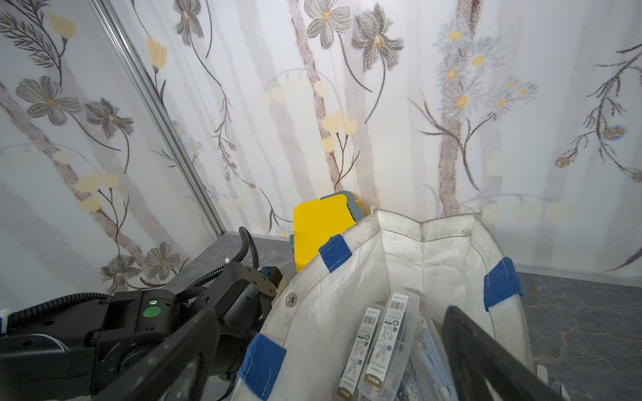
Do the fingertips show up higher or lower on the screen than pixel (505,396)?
The fingertips are higher in the 2D image.

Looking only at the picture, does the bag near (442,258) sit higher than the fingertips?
Yes.

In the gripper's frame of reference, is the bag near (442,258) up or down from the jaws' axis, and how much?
Move 11.5 cm down.

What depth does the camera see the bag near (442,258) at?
Roughly 29.8 cm from the viewpoint.

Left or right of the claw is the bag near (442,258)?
Easy: right.

